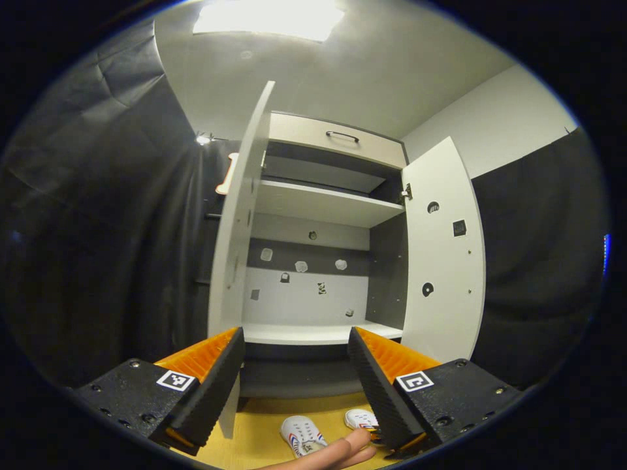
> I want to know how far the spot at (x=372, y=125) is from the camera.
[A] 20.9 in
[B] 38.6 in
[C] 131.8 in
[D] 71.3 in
D
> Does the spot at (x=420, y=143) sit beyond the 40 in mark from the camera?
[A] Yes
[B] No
A
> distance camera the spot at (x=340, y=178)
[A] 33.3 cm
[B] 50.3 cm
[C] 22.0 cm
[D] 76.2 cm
D
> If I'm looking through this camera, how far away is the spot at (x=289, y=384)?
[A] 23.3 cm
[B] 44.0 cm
B
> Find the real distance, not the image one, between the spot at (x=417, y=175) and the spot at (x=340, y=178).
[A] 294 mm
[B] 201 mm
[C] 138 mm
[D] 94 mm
A
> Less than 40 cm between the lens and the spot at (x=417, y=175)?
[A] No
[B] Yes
A
